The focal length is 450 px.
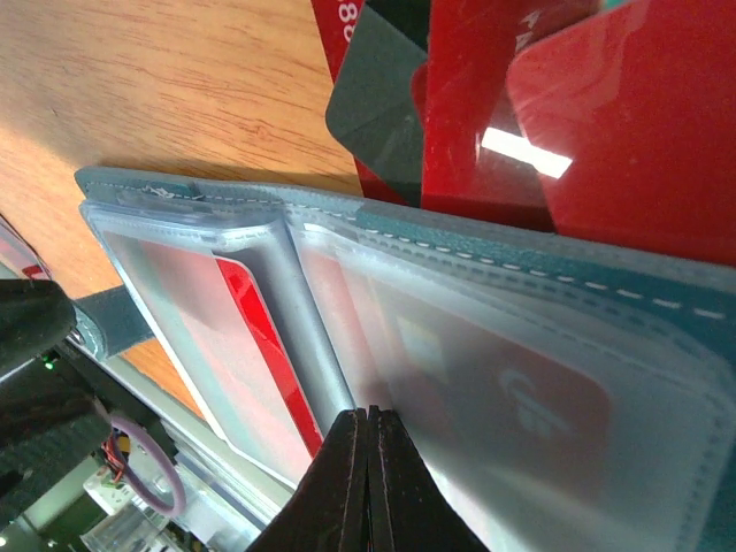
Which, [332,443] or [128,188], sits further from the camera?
[128,188]

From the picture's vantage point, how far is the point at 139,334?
13.8 cm

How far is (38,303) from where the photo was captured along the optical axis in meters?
0.102

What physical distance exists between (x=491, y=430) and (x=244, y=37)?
0.223ft

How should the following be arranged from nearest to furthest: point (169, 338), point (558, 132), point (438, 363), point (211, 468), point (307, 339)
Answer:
1. point (558, 132)
2. point (438, 363)
3. point (307, 339)
4. point (169, 338)
5. point (211, 468)

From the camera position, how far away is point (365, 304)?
0.242 ft

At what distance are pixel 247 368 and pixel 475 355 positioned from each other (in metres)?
0.062

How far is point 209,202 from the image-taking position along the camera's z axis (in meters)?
0.088

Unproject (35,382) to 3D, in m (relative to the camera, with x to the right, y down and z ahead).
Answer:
(-0.231, 0.077, 0.313)

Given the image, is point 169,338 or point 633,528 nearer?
point 633,528

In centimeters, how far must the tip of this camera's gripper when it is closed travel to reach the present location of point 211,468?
23.4

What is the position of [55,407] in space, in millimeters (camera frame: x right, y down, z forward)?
(-58, 25, 84)

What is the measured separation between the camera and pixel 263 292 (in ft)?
0.270

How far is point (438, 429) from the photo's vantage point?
0.078 m

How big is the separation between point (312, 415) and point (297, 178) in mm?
54

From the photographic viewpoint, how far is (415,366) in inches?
2.86

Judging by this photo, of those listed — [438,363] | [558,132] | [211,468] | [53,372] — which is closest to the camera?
[558,132]

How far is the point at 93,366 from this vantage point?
0.315 m

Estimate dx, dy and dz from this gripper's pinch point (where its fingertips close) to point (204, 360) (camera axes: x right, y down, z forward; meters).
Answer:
(-0.043, -0.011, 0.023)

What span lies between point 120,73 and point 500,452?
9.9 centimetres

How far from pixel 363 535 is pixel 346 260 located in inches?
1.48

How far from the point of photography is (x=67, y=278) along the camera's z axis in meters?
0.225

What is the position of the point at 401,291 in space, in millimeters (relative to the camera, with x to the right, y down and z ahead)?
(5, 3, 64)

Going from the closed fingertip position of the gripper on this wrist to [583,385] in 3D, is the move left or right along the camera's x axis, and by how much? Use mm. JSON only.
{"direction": "right", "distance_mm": 24}

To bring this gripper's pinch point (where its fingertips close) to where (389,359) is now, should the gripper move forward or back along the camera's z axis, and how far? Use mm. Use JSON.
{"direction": "back", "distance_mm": 17}

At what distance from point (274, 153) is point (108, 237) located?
0.190ft

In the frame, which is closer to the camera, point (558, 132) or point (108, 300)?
point (558, 132)
